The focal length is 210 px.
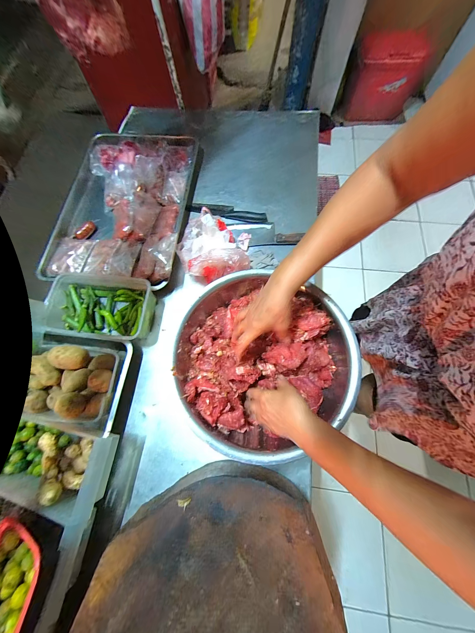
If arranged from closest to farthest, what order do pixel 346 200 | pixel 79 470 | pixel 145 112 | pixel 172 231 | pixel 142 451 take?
pixel 346 200 < pixel 79 470 < pixel 142 451 < pixel 172 231 < pixel 145 112

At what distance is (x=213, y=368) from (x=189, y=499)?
233mm

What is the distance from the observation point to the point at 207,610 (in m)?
0.328

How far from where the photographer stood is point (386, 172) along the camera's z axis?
0.862 feet

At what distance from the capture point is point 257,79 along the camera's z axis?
5.976ft

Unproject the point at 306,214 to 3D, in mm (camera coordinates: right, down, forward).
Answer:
(219, -323, 668)

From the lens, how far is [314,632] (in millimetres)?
314

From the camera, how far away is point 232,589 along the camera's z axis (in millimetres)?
333

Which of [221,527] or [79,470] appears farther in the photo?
[79,470]

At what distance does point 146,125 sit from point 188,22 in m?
0.669

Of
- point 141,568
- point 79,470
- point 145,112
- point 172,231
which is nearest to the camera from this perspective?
point 141,568

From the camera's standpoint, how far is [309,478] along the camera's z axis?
454 millimetres

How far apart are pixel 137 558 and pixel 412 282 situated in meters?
0.715

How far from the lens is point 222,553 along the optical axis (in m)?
0.351

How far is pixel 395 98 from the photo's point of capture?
157.1cm

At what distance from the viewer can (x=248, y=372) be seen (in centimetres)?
43.7

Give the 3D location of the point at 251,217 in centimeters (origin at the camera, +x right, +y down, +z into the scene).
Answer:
(4.3, -30.4, 65.0)

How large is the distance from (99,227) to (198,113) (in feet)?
2.170

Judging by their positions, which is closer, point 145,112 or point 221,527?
point 221,527

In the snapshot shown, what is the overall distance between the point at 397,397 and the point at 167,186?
798 mm

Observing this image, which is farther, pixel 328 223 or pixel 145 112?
pixel 145 112

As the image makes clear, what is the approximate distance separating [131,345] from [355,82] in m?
2.229

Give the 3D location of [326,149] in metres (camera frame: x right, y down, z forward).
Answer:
(0.670, -1.267, 1.599)
